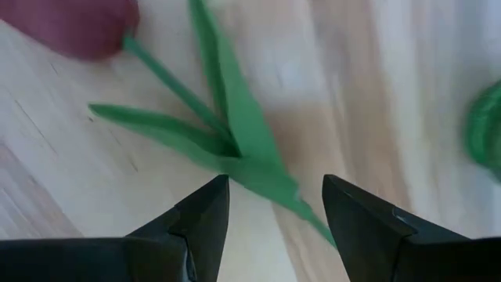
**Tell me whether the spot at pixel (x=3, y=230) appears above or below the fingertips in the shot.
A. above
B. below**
B

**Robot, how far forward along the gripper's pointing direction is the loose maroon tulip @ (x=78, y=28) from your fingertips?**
0.8 centimetres

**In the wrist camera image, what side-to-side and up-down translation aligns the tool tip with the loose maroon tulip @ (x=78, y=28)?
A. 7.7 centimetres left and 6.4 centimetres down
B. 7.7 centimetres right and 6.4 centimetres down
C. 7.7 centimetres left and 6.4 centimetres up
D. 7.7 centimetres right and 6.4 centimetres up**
C

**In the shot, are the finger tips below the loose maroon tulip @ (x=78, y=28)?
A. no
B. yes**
B

